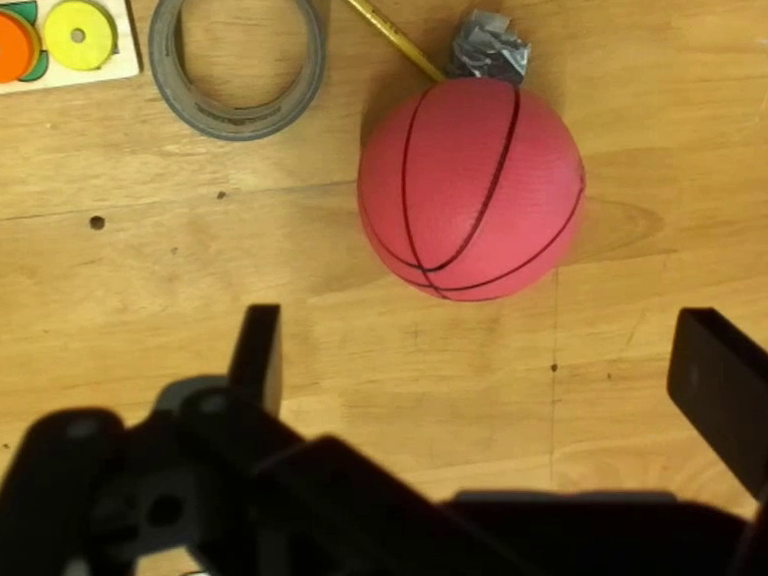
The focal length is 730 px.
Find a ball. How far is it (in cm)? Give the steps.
Pixel: (473, 174)
Edges: (357, 189), (583, 189)
Size in pixels = 583 - 357 = 226 px
Actual size ≈ 11.3 cm
Distance = focal length * actual size / size in pixels = 730 * 11.3 / 226 = 36.5 cm
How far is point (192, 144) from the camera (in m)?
0.43
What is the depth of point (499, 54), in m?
0.40
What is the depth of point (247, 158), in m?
0.44
